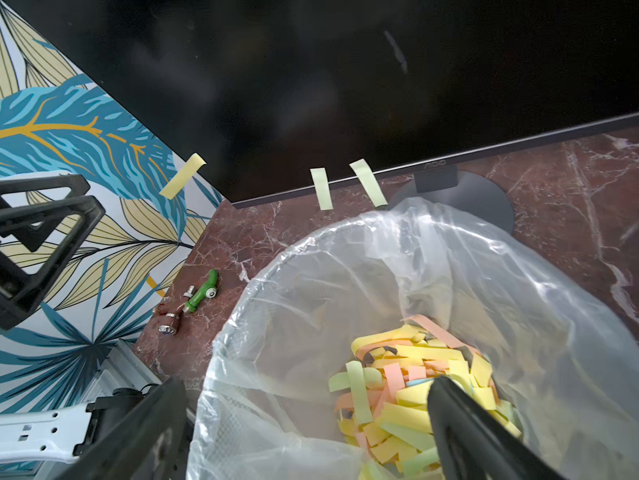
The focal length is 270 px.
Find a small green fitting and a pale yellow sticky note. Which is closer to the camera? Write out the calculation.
Small green fitting: pixel (209, 285), depth ≈ 61.6 cm
Pale yellow sticky note: pixel (196, 162), depth ≈ 36.6 cm
Comparison: 36.6 < 61.6
Answer: pale yellow sticky note
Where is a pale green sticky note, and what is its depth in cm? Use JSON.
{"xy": [364, 417], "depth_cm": 32.6}
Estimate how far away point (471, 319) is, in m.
0.231
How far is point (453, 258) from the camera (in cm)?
18.1
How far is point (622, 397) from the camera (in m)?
0.108
